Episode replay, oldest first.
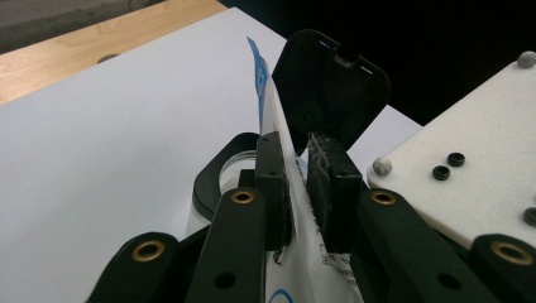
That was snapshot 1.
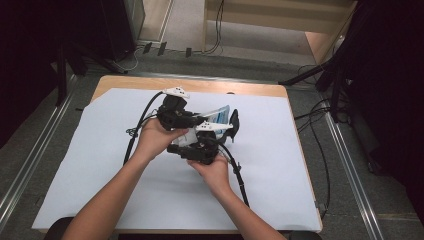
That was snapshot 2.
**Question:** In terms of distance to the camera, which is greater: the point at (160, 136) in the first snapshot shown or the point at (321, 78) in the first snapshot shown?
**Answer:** point at (160, 136) in the first snapshot shown

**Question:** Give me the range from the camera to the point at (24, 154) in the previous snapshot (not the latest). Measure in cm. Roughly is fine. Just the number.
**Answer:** 23

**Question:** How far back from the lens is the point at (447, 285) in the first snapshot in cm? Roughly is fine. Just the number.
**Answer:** 5

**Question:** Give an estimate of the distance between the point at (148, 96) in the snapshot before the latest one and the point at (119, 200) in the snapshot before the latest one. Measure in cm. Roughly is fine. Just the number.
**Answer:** 13

